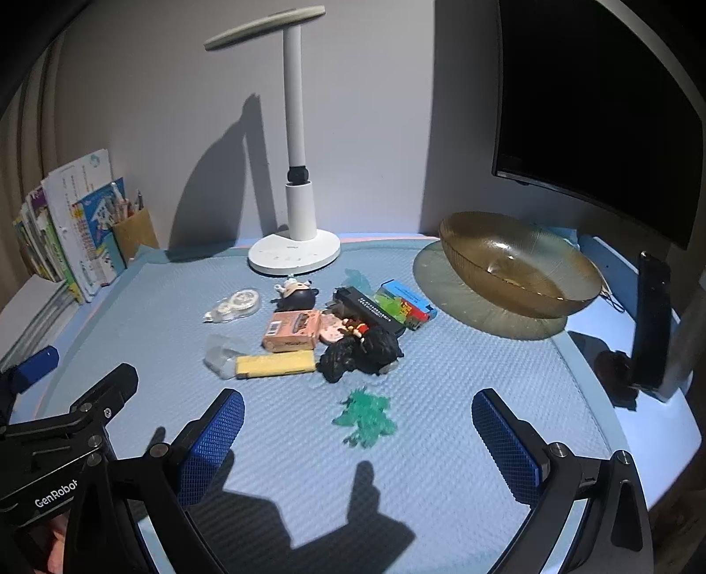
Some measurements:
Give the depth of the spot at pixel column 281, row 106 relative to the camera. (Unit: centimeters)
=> 36.8
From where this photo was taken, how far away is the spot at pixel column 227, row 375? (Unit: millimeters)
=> 254
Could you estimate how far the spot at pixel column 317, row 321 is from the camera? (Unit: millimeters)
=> 277
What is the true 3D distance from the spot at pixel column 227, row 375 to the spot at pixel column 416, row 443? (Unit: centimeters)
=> 19.4
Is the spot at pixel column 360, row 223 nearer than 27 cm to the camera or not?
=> no
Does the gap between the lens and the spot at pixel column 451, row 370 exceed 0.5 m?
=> no
